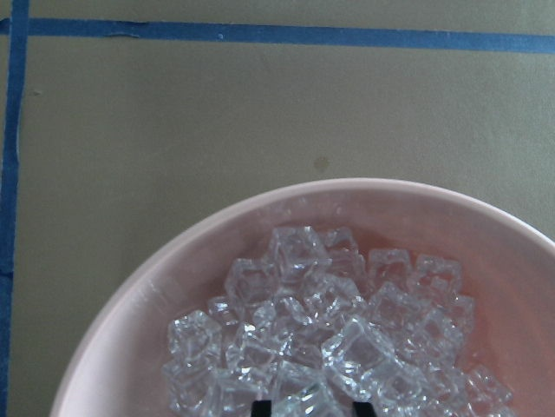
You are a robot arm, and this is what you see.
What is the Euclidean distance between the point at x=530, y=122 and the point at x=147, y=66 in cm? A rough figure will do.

Around 22 cm, point to point.

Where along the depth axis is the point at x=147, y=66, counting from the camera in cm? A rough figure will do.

Approximately 23 cm.

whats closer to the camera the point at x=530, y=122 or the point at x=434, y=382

Going with the point at x=434, y=382.

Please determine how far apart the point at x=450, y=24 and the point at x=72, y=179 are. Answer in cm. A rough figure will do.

Somewhere around 23 cm.

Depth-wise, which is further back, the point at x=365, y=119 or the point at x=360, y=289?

Farther: the point at x=365, y=119

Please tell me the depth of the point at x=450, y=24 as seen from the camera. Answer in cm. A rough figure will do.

About 23 cm.

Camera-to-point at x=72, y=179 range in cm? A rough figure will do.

Maybe 23 cm.

